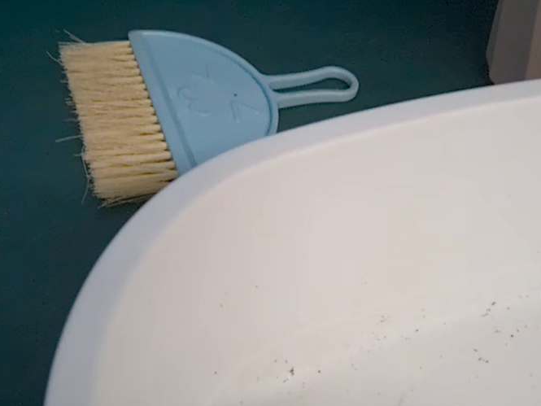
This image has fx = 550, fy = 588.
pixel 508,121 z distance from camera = 17.5 cm
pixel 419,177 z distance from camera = 17.6 cm
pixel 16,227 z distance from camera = 21.5 cm
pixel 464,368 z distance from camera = 19.5 cm
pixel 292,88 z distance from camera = 28.9 cm
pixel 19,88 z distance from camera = 26.4 cm
